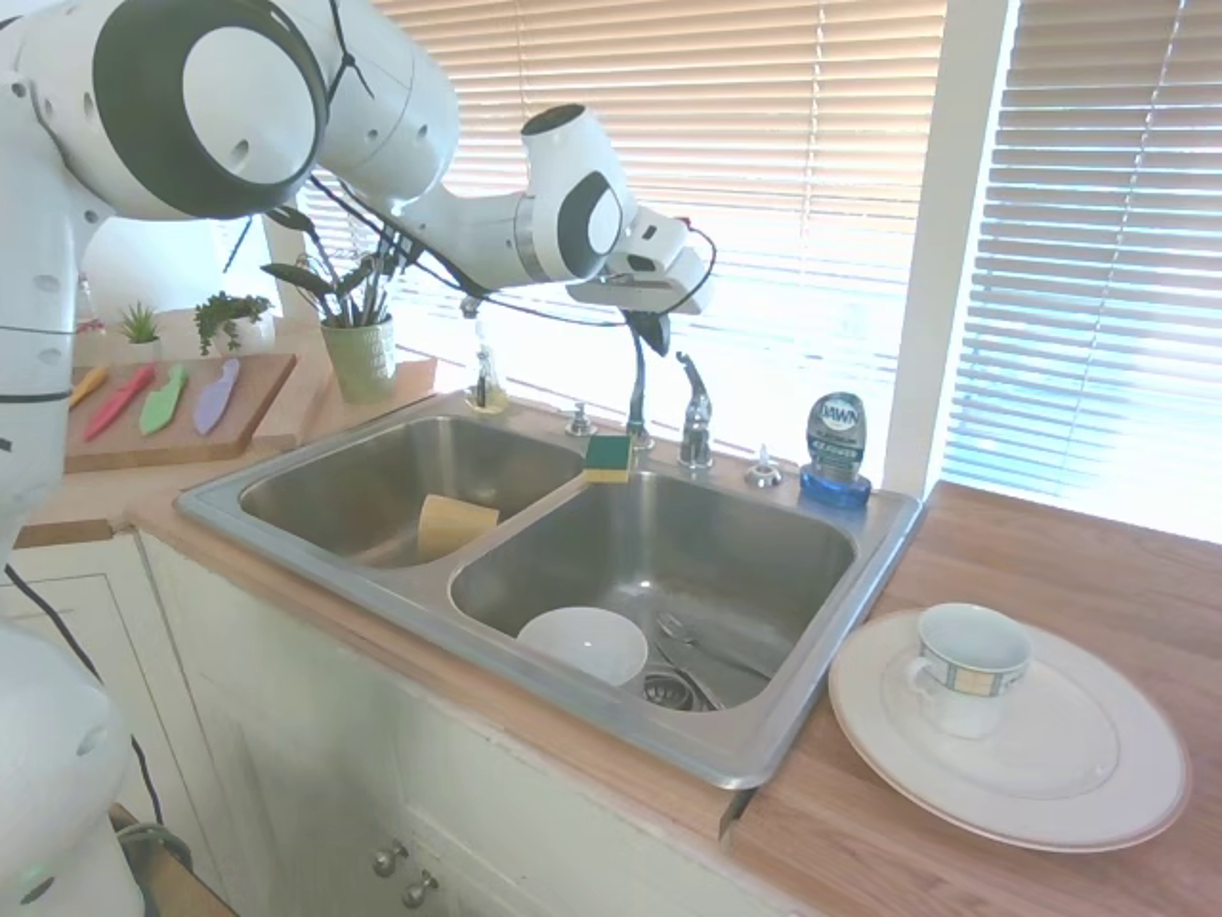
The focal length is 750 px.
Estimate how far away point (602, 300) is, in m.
0.926
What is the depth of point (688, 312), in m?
0.853
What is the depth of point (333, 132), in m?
0.478
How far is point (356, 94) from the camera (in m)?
0.467
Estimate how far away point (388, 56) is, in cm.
47.6
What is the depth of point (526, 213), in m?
0.706
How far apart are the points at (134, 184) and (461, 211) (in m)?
0.395
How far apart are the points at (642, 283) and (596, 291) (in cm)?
7.8
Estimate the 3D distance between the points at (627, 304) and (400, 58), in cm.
45.4
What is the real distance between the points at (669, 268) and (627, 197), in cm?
8.6
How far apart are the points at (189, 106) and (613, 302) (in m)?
0.612
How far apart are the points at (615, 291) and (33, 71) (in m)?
0.606
